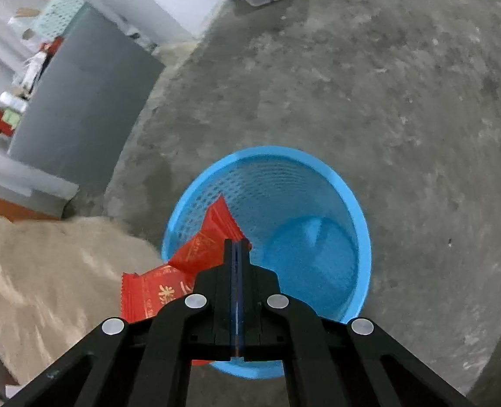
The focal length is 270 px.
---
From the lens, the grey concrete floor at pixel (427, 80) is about 41 cm away.
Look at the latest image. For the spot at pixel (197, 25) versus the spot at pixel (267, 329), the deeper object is the spot at pixel (197, 25).
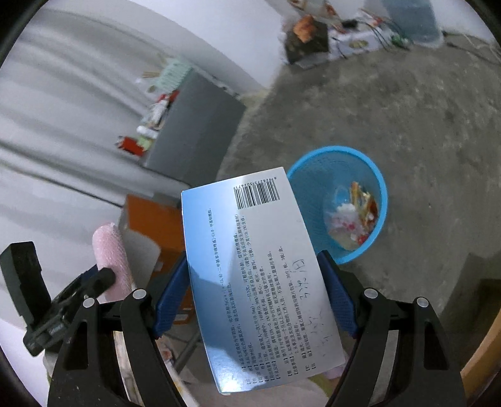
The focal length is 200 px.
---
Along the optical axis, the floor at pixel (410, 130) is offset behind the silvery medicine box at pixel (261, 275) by 33 cm.
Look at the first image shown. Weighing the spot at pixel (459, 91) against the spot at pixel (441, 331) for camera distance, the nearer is the spot at pixel (441, 331).
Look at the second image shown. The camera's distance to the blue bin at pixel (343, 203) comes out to 51 cm.
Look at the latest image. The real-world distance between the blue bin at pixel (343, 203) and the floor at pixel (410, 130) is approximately 34 cm.
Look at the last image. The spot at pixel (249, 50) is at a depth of 82 cm.
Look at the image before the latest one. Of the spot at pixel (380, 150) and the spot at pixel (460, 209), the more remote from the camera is the spot at pixel (380, 150).
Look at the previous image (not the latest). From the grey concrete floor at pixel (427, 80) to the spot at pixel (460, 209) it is 26 cm.
